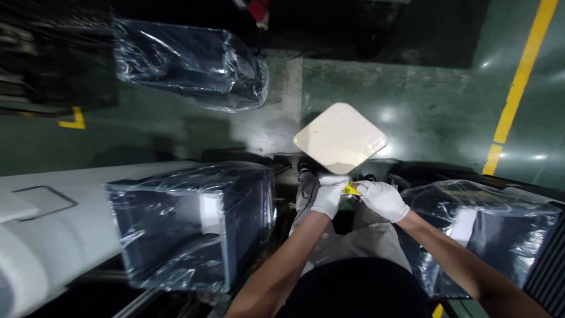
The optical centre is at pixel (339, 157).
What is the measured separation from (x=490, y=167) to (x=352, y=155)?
1351mm

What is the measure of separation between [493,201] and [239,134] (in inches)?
59.64

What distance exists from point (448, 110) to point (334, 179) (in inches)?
44.20

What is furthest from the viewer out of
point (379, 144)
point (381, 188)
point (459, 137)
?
point (459, 137)

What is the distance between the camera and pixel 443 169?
117.2cm

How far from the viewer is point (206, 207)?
0.826m

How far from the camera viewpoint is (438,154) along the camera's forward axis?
3.724 feet

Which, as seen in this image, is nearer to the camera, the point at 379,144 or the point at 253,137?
the point at 379,144

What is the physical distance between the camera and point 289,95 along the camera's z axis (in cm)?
100.7

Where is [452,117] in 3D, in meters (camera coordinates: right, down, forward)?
(0.818, -0.388, 1.046)

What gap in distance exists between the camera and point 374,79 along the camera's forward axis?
3.256 ft

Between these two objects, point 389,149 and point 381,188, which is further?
point 389,149

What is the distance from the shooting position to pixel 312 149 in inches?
22.40

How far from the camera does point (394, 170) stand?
1178 millimetres

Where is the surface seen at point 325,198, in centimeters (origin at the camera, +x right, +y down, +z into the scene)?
(-3.7, 13.0, 35.0)

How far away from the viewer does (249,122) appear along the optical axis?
106.8cm

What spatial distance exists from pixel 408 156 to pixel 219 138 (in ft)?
4.906

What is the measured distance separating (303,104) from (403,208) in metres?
1.027

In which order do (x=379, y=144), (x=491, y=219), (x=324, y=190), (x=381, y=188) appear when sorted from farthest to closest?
(x=491, y=219) > (x=379, y=144) > (x=324, y=190) > (x=381, y=188)

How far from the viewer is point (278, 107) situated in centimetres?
102.6

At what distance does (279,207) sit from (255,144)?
2.198ft

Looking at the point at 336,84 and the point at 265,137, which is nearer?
the point at 336,84

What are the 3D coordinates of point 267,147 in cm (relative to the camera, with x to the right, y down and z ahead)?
(-56.9, -10.9, 113.3)
